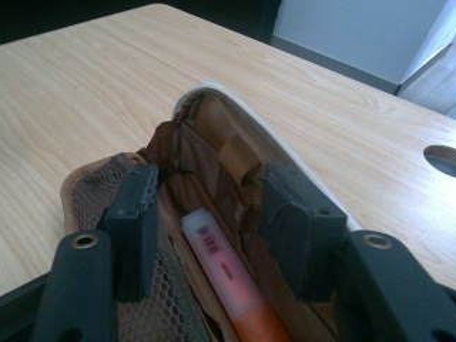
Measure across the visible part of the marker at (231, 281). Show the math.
Physical size ≈ 2.4 cm
Edge pixels: (216, 292), (247, 272)
Apparent size = √((247 − 216)² + (292 − 272)²) = 37 px
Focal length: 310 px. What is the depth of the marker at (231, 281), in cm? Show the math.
Depth = focal length × physical size / apparent size = 310 × 2.4 / 37 = 20.1 cm
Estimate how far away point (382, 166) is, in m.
0.301
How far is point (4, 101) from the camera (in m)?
0.363
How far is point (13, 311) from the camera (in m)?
0.061
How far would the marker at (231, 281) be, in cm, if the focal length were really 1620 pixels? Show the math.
Depth = focal length × physical size / apparent size = 1620 × 2.4 / 37 = 105.1 cm
